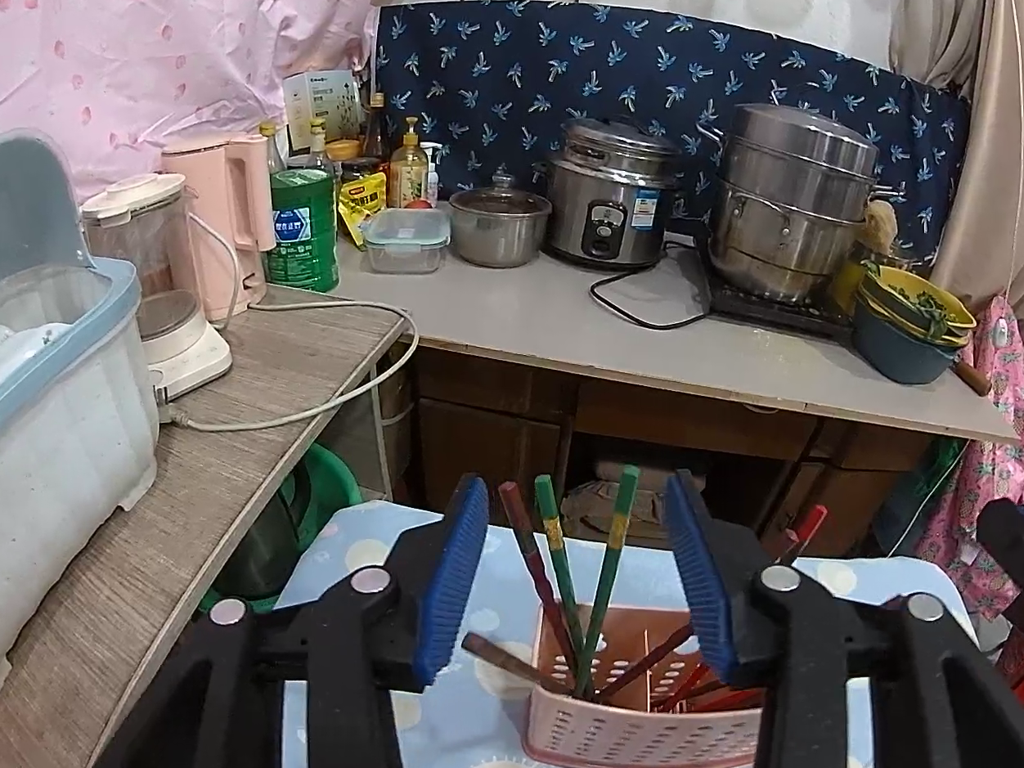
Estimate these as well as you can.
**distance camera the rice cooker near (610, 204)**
85.9 centimeters

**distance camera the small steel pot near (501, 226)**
85.5 centimeters

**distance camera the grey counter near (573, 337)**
71.6 centimeters

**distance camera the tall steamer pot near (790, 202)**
73.3 centimeters

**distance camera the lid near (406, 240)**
77.7 centimeters

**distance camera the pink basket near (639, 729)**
20.9 centimeters

